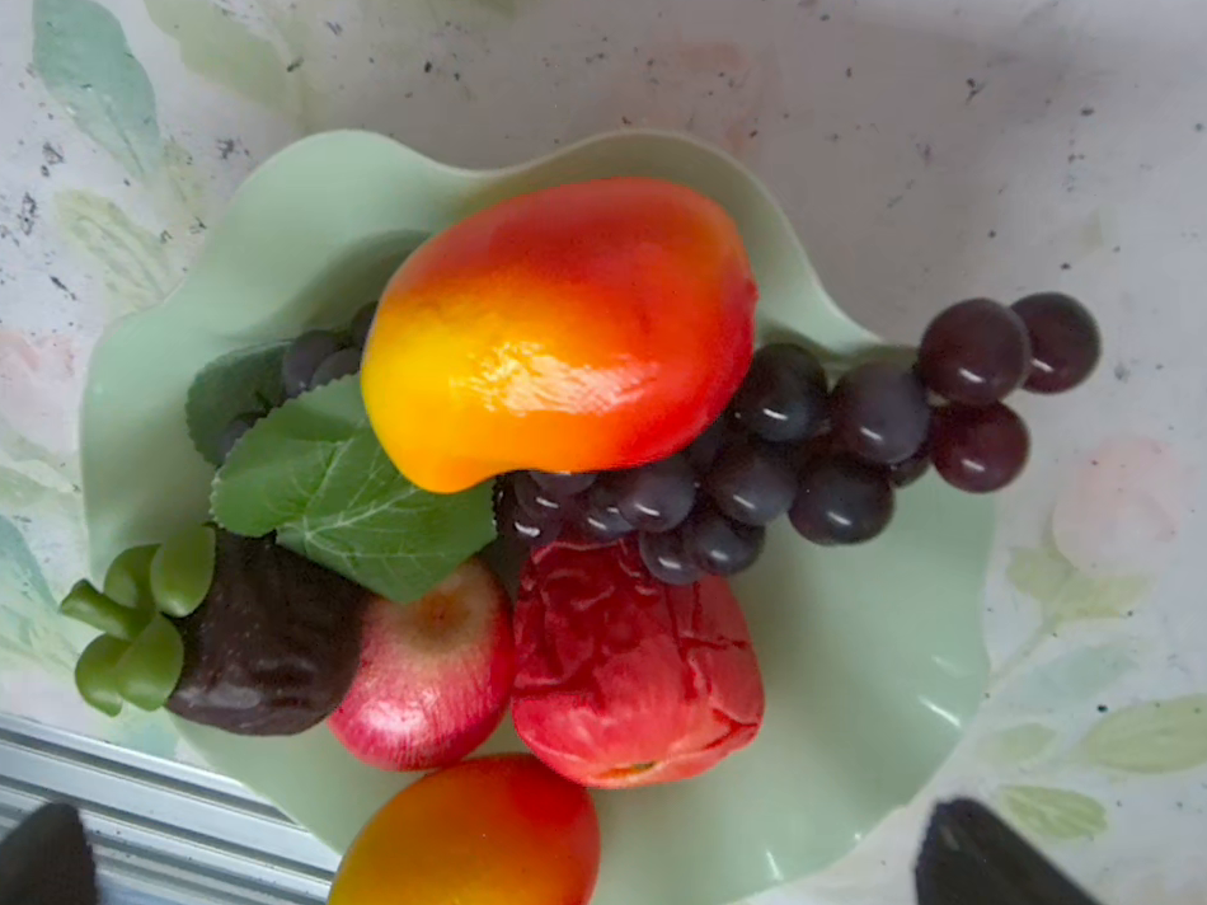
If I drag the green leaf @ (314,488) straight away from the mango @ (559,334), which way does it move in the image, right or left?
Left.
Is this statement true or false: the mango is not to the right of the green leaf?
False.
